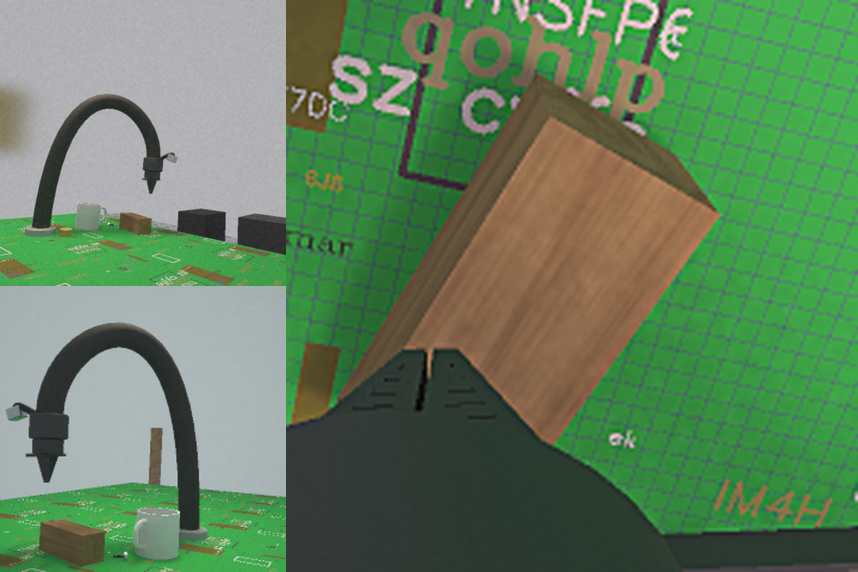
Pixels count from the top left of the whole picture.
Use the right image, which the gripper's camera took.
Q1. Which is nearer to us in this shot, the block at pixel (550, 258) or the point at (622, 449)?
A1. the block at pixel (550, 258)

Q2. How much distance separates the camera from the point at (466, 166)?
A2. 26.0 cm

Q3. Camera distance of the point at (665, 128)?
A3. 26.1 cm

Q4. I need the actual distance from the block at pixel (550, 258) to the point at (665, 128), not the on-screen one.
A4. 7.0 cm

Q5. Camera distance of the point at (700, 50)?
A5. 25.1 cm

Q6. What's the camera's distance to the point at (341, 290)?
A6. 27.5 cm

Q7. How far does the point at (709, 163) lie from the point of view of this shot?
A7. 26.8 cm

